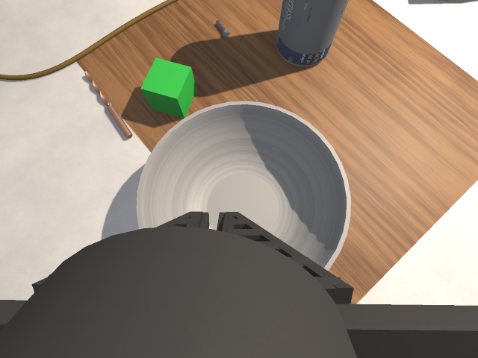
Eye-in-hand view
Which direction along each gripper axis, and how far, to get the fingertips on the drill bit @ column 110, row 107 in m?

0.11 m left, 0.01 m up, 0.18 m forward

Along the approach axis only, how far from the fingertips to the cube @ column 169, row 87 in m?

0.16 m

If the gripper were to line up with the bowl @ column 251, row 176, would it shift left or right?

right

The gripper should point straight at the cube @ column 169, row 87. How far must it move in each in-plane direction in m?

0.05 m left, 0.03 m up

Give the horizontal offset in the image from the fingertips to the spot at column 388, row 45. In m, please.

0.16 m right

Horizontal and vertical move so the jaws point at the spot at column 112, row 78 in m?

0.12 m left, 0.03 m up

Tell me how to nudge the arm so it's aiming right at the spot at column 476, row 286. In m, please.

0.19 m right, 0.11 m down

